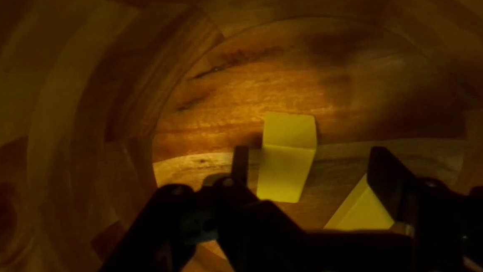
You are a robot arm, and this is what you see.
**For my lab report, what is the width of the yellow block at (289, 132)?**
approx. 28 millimetres

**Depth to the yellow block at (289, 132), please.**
approx. 169 millimetres

